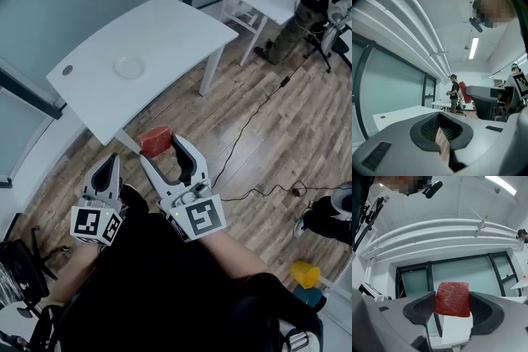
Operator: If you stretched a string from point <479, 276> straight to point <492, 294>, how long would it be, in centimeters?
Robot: 60.7 cm
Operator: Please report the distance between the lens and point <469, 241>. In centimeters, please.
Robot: 115.9 cm
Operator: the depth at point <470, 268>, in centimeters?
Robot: 128.8 cm
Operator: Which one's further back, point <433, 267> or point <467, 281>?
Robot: Point <433, 267>
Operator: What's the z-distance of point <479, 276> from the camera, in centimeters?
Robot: 118.7 cm
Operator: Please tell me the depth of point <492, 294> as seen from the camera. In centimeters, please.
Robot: 96.5 cm
